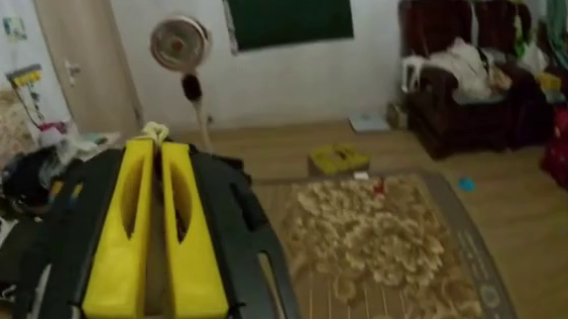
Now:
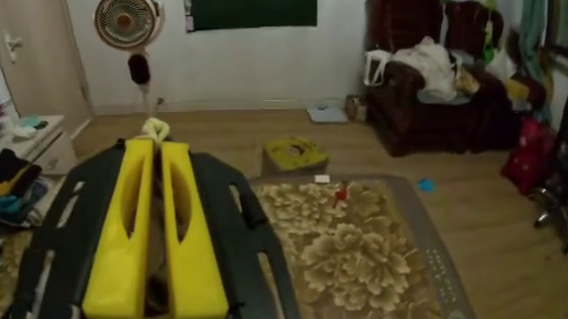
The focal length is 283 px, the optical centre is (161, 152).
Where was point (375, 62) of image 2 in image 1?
[411, 67]
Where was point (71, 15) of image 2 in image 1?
[122, 42]
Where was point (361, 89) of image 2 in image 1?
[401, 96]
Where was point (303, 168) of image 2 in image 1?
[345, 170]
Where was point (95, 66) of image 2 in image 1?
[147, 88]
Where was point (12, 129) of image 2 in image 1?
[75, 144]
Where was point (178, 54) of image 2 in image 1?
[226, 73]
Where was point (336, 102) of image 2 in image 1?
[378, 111]
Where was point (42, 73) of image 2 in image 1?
[99, 95]
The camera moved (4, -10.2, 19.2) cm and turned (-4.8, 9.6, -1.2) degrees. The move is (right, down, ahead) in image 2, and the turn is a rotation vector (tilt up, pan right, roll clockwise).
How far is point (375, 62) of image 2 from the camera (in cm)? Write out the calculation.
Same point in image 1: (411, 67)
Lens distortion: too large to triangulate
Estimated depth ≈ 229.2 cm
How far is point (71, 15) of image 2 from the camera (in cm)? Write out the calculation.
Same point in image 1: (122, 42)
Lens distortion: too large to triangulate
Estimated depth ≈ 317.0 cm
